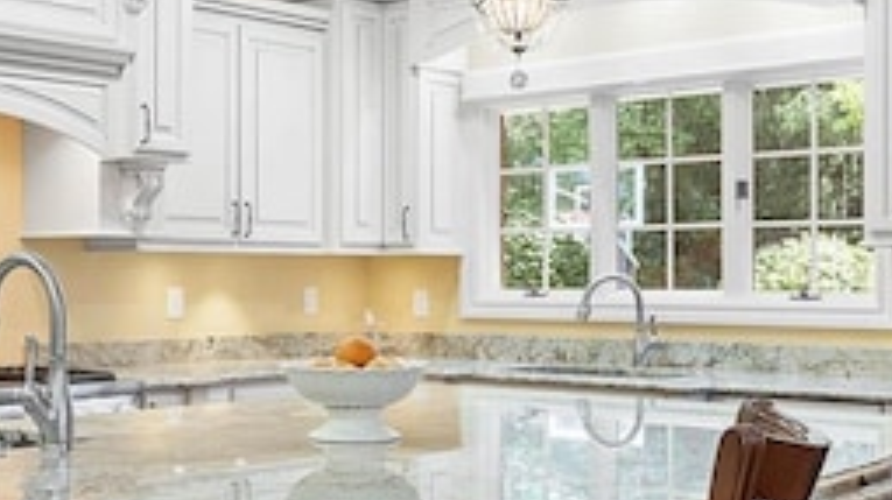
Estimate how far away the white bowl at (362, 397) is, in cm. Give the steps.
Endpoints: (286, 378), (422, 376)
Actual size ≈ 25.5 cm
Size in pixels = √((422 - 286)² + (378 - 376)²) = 136 px
Focal length ≈ 1470 px
Depth = focal length × actual size / size in pixels = 1470 × 25.5 / 136 = 275.6 cm
